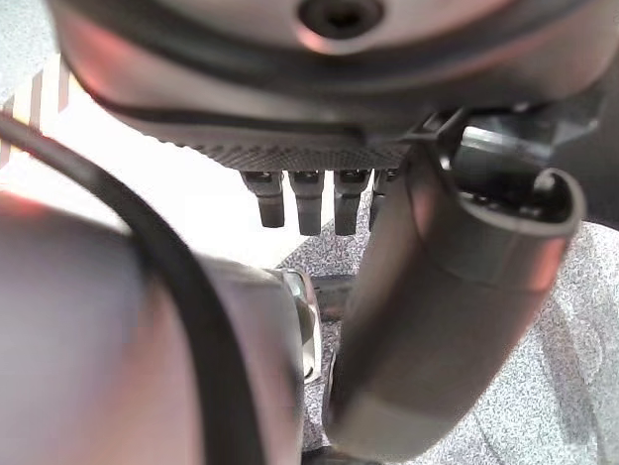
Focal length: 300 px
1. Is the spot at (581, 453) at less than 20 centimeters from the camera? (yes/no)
no
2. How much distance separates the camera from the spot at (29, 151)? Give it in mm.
approximately 69 millimeters
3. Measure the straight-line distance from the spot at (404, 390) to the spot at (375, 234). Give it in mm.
approximately 42 millimeters
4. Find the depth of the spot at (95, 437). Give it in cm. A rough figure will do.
approximately 4 centimeters
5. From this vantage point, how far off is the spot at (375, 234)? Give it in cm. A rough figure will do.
approximately 8 centimeters
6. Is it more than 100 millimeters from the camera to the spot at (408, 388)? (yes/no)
no
